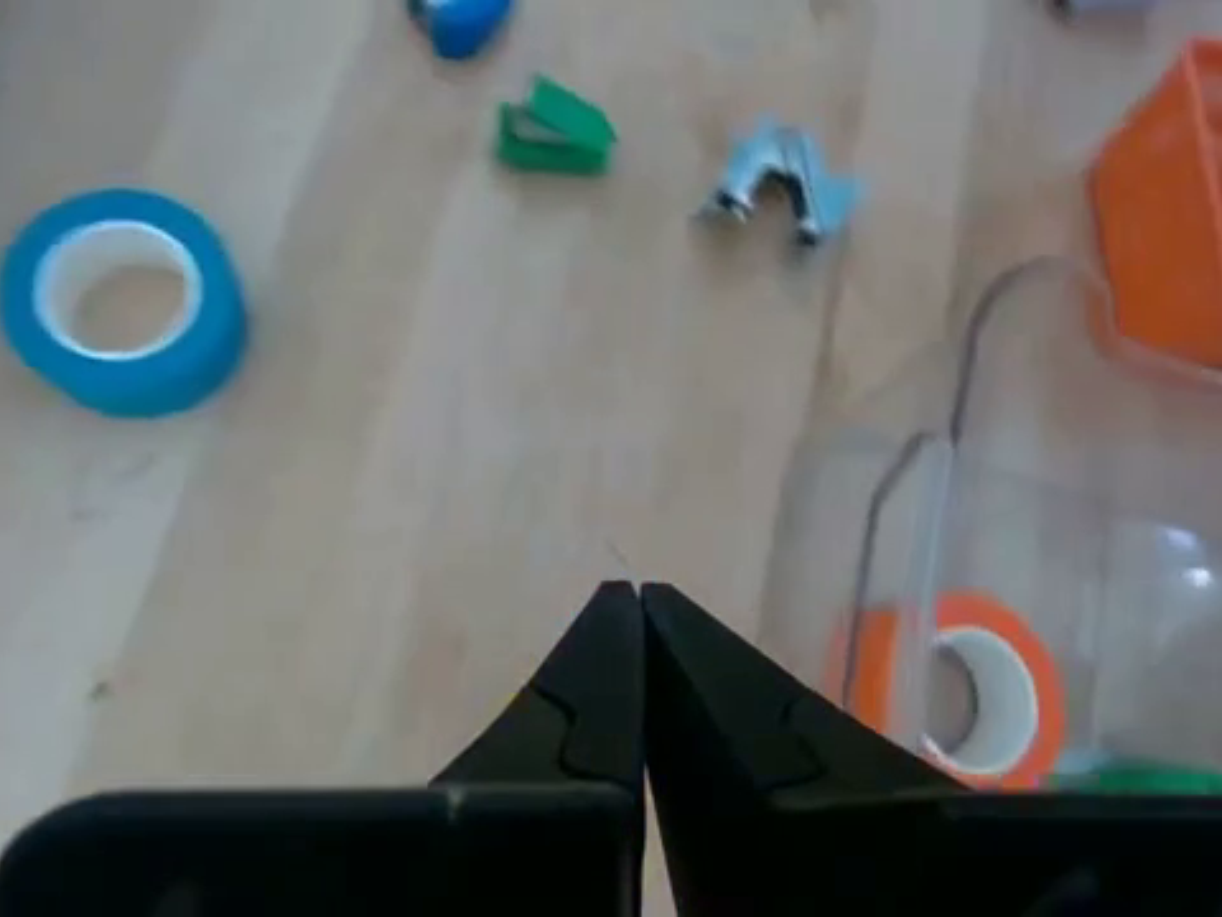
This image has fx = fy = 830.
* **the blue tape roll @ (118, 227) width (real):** 2.4in.
